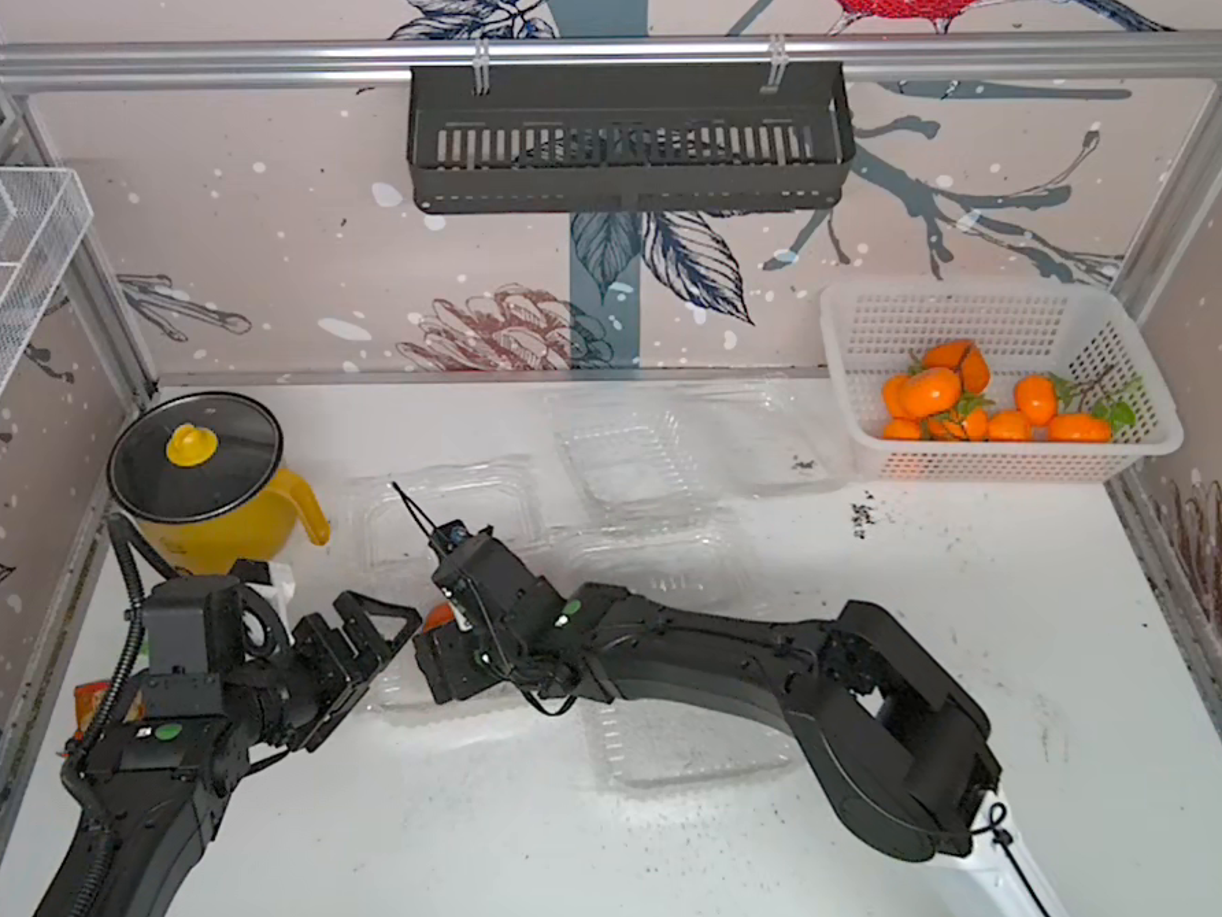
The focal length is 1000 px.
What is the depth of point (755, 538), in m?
1.07
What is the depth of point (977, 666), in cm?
97.8
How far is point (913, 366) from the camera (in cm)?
116.5
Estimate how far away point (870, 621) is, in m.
0.59
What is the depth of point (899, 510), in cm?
110.2
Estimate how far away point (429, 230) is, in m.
1.13
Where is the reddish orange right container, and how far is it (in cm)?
(966, 358), 114.3 cm
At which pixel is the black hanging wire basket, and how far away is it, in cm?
(754, 135), 95.6 cm
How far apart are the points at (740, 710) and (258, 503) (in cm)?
55.4
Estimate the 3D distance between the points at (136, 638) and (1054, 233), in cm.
103.0
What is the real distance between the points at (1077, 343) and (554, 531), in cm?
68.2
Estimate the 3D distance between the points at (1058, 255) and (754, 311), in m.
0.35
